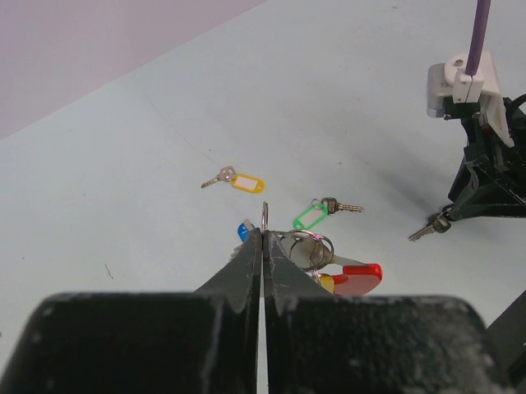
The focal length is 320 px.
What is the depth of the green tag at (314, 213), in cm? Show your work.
Real span ≈ 4.8 cm
Opposite edges: (296, 228), (325, 206)
Span in the image = √((325 - 296)² + (228 - 206)²) = 36 px
Depth = focal length · real span / span in the image = 320 · 4.8 / 36 = 42.7 cm
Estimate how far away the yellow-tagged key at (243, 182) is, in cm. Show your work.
Real span ≈ 4.9 cm
Opposite edges: (231, 179), (264, 188)
Span in the image = √((264 - 231)² + (188 - 179)²) = 34 px
Depth = focal length · real span / span in the image = 320 · 4.9 / 34 = 46.1 cm
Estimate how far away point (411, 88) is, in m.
0.50
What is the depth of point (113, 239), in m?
0.43
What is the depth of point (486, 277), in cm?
33.9
